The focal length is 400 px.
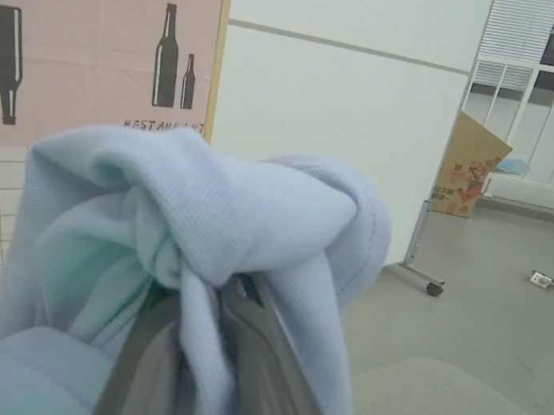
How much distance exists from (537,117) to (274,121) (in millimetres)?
2560

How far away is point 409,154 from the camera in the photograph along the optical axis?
1460 millimetres

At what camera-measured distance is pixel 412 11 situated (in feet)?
3.936

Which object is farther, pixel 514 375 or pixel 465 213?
pixel 465 213

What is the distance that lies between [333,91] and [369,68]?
13.4 cm

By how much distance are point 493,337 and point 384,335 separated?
39.8cm

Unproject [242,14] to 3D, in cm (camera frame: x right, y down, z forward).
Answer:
(-7.7, -42.2, 87.6)

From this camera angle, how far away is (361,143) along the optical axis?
50.78 inches

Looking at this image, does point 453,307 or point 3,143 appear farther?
point 453,307

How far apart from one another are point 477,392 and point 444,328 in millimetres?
811

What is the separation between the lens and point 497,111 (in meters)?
2.991

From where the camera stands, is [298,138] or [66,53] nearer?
[66,53]

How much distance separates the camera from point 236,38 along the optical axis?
898mm

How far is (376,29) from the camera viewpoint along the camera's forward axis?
114.1 cm

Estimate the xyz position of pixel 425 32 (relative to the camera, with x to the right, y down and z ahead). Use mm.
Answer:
(418, -507, 1268)

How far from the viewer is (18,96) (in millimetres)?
535

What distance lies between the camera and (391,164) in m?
1.421
